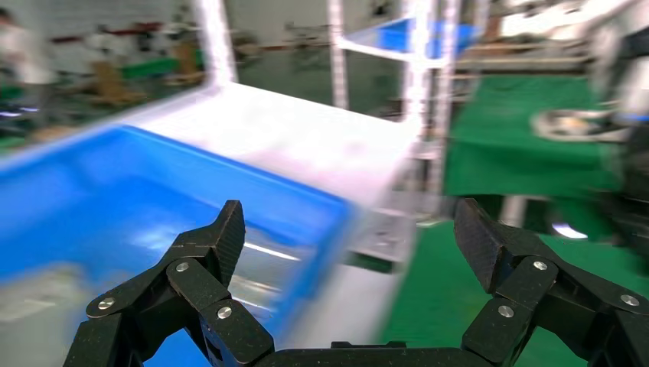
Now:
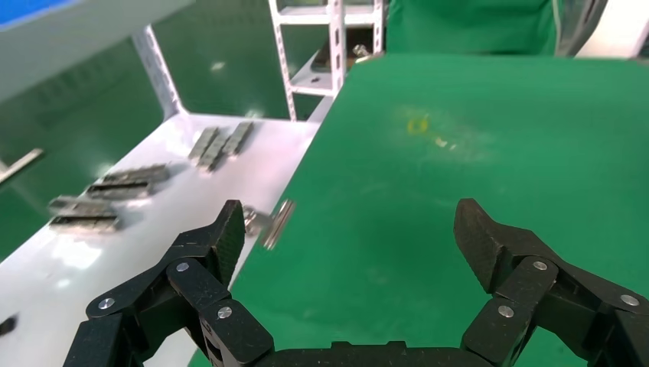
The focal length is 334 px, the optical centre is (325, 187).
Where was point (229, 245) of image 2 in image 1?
on the gripper
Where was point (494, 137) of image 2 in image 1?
hidden
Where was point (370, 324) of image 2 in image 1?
out of view
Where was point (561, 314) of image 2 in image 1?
on the gripper
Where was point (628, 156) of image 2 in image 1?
out of view
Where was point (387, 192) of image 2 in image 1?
out of view
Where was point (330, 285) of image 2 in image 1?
out of view
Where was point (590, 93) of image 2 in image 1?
out of view
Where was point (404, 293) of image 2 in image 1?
out of view
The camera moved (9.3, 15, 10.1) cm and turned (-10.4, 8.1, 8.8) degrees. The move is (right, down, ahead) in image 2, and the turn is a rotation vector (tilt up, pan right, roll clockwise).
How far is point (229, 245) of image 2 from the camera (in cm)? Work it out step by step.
Match in image 1: it moves with the camera, so can't triangulate
Estimated depth ≈ 13.4 cm
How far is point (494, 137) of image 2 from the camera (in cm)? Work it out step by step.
Match in image 1: hidden, so can't triangulate
Estimated depth ≈ 47.4 cm
